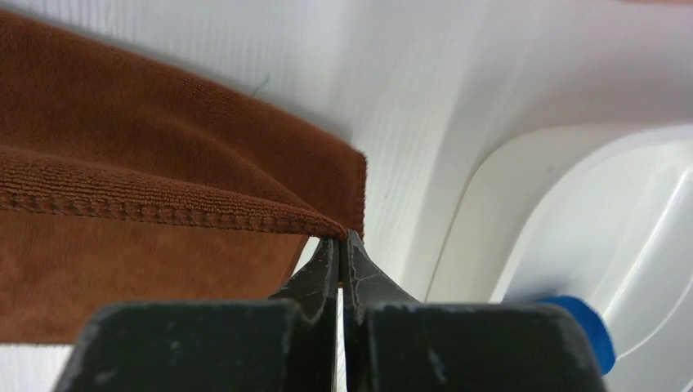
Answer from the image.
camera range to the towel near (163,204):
4.7 in
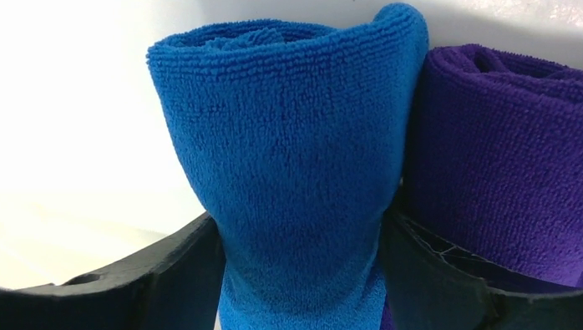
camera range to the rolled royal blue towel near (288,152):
3.8 in
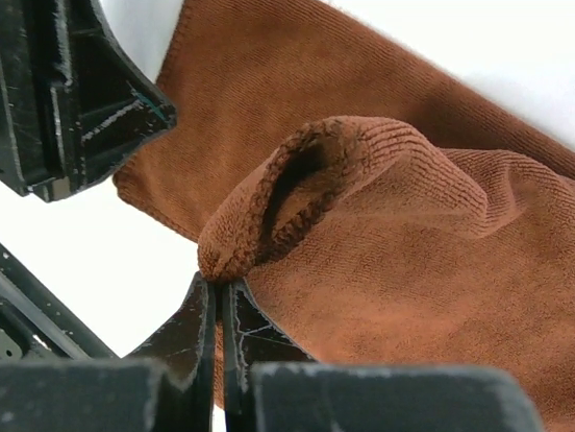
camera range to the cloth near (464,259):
9.4 in
